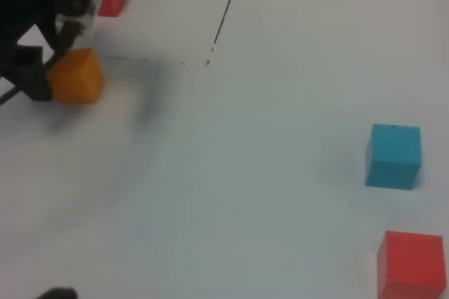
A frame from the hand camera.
<question>Which side of the image centre has room free of the blue cube at (x=394, y=157), left or right?</question>
<answer>Left.</answer>
<question>After the wrist spins the camera 360 degrees about its viewing axis, where does the red cube at (x=411, y=267) appear, right or left?</question>
<answer>Right.</answer>
<question>If the photo were flipped vertically, which side would the blue cube at (x=394, y=157) be on, right or left?</question>
<answer>Right.</answer>
